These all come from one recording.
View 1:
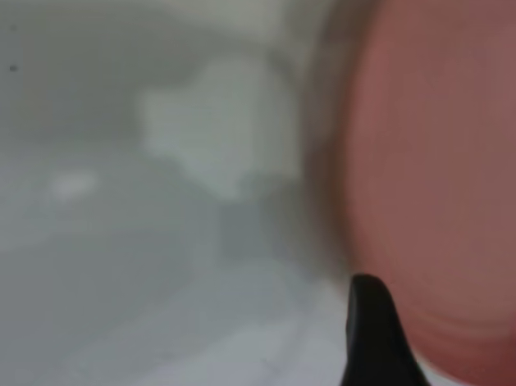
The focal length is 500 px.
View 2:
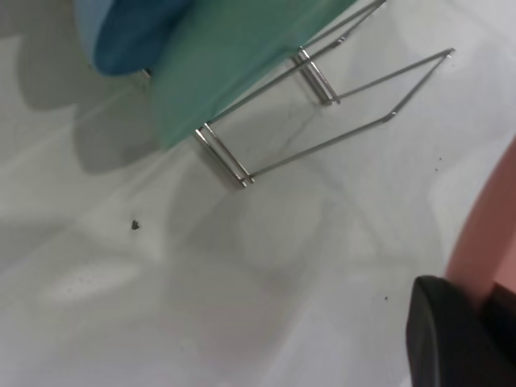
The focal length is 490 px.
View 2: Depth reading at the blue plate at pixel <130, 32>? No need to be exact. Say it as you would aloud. sixteen centimetres
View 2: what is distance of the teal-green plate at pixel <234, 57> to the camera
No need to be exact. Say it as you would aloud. twelve centimetres
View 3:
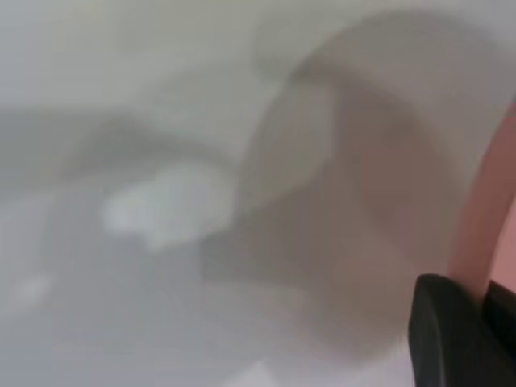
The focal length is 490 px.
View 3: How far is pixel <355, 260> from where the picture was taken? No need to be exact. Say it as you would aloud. twenty-three centimetres
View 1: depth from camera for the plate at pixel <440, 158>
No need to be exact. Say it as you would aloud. twenty-one centimetres
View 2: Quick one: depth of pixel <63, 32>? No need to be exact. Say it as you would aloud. twenty-four centimetres
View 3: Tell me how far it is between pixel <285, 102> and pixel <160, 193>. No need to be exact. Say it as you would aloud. seven centimetres
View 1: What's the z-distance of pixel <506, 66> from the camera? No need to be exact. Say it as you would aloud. twenty-one centimetres
